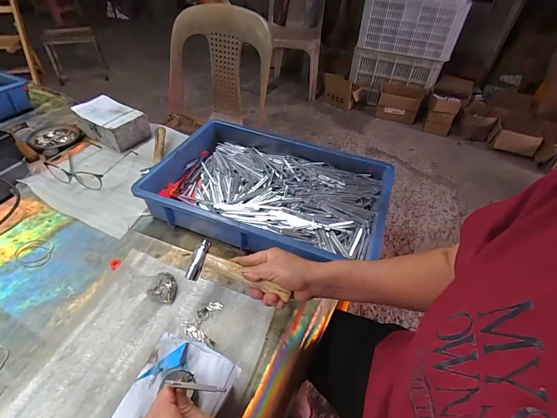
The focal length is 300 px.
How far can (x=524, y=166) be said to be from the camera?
140.6 centimetres

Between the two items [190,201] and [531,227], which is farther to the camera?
[190,201]

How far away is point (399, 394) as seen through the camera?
0.291m

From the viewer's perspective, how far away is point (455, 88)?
5.165 ft

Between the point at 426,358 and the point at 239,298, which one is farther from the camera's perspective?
the point at 239,298

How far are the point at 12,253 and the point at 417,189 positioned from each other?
1419 mm

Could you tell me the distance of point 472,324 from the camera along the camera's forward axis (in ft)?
0.782

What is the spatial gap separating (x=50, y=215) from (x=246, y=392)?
1.569 feet

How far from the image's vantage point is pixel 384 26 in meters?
1.517

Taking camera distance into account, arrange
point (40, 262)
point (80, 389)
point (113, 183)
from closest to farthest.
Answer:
point (80, 389) < point (40, 262) < point (113, 183)

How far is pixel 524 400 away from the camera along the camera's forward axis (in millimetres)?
181

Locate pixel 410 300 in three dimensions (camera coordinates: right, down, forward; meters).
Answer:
(0.166, 0.115, 0.381)

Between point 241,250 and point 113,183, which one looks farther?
point 113,183

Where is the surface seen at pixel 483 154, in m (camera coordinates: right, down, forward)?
(1.006, -0.266, 1.488)

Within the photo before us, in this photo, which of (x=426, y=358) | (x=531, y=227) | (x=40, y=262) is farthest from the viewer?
(x=40, y=262)

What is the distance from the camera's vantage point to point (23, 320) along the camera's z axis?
426 mm

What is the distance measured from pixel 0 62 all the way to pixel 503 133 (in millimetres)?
2862

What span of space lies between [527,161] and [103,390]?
1805 mm

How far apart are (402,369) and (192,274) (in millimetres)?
291

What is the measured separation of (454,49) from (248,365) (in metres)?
1.756

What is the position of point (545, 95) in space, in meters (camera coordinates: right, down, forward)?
(1.278, -0.543, 1.452)

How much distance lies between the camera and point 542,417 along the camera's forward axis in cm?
17.3

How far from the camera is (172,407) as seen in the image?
27.3 centimetres
